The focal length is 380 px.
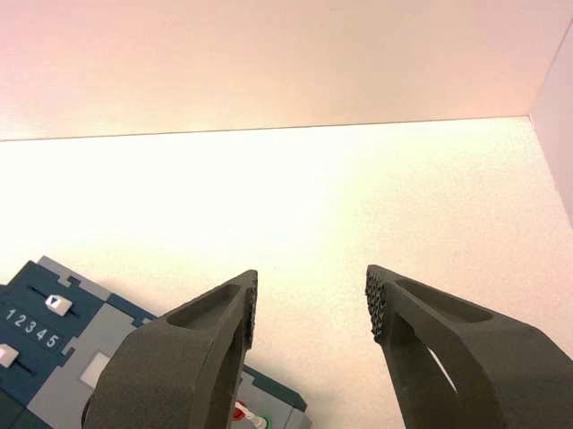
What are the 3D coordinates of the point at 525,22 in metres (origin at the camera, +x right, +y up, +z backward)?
(0.259, 0.208, -0.409)

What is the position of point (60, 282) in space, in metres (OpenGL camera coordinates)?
(-0.220, -0.067, -0.368)

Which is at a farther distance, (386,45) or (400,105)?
(400,105)

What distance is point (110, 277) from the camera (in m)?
0.463

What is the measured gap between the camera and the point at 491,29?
41.8 centimetres

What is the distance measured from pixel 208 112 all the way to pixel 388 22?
265 mm

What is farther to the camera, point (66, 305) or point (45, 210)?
point (45, 210)

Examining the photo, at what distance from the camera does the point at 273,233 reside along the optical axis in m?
0.467

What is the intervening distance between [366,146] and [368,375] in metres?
0.297

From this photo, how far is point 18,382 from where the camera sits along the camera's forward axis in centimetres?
32.0

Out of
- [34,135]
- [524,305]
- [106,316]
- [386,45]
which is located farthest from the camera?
[34,135]

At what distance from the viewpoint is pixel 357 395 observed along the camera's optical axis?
0.358 m

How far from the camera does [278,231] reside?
18.37 inches

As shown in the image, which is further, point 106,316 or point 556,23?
point 556,23

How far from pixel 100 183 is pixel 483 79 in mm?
534

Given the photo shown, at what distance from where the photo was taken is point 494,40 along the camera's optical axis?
0.428 metres

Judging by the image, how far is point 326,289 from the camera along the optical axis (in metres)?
0.419

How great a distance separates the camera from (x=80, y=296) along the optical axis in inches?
14.05

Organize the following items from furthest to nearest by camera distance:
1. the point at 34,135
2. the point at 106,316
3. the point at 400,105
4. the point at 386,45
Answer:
the point at 34,135, the point at 400,105, the point at 386,45, the point at 106,316

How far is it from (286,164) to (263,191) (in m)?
0.053

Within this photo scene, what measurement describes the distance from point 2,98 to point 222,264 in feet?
1.361

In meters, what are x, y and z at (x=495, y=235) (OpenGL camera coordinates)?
(0.236, -0.024, -0.427)

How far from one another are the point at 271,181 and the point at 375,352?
250 mm
